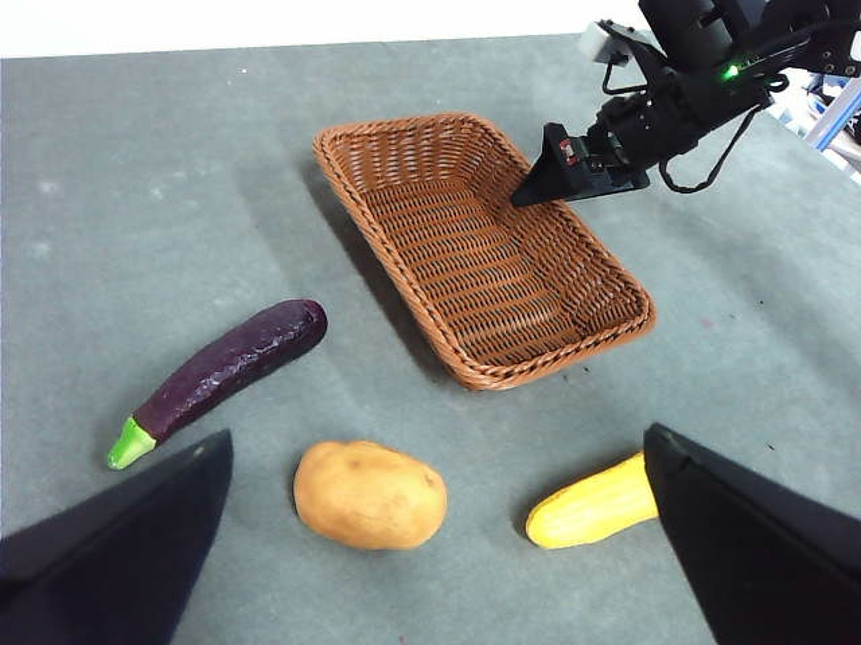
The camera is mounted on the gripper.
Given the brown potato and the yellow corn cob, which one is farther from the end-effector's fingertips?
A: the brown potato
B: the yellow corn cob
B
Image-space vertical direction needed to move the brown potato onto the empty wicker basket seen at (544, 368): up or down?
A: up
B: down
A
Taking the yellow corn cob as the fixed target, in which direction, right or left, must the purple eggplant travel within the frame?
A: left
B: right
B
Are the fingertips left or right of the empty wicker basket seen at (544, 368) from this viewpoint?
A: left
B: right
A
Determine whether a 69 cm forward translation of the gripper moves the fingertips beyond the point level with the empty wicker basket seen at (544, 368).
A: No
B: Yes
B
